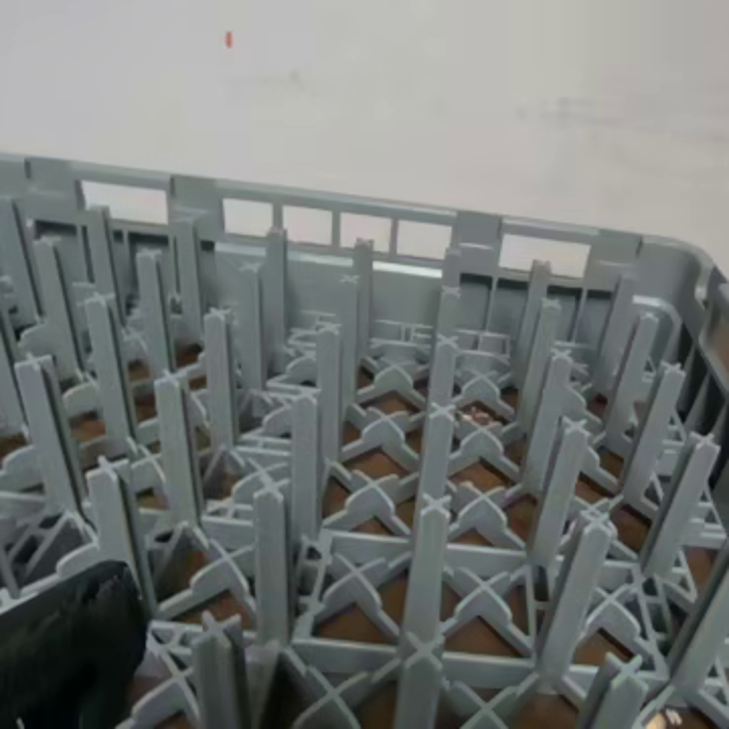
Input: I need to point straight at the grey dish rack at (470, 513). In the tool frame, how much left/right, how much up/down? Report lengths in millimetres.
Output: It's 10 millimetres to the right and 130 millimetres down in the gripper's frame.
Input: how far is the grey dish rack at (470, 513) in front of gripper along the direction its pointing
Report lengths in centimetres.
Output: Still 18.1 centimetres.
